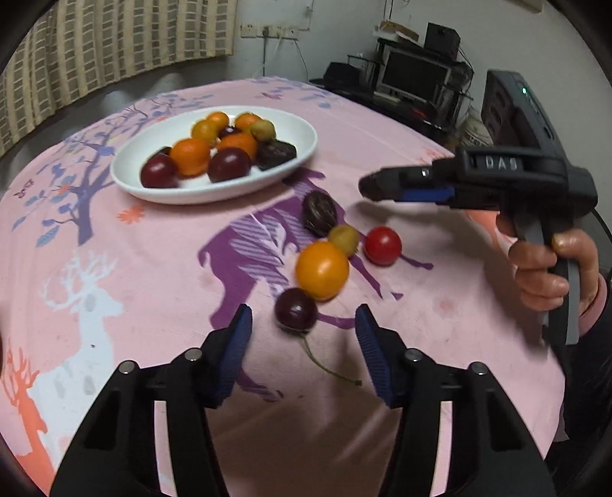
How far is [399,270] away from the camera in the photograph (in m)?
0.179

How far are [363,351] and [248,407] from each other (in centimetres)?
7.0

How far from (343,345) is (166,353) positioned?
0.362 ft

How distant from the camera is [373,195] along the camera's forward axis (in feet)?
0.566

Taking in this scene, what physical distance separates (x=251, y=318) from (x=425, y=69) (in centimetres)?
156.1

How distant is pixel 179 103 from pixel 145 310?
0.512 meters

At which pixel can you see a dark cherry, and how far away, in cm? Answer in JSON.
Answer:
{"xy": [295, 311], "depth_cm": 12.2}

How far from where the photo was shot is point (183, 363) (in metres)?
0.068

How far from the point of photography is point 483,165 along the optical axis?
0.309ft

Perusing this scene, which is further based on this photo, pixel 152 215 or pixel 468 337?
pixel 152 215

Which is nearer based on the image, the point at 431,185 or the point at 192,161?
the point at 431,185

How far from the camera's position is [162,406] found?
9.5cm

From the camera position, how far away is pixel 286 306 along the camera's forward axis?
0.407ft

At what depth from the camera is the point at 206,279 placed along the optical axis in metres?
0.156

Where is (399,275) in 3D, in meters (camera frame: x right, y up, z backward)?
(0.076, -0.019, -0.175)

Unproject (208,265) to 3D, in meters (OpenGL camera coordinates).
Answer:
(-0.069, -0.010, -0.163)

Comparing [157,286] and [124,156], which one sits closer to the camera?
[157,286]

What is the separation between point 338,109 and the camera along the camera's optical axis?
412mm
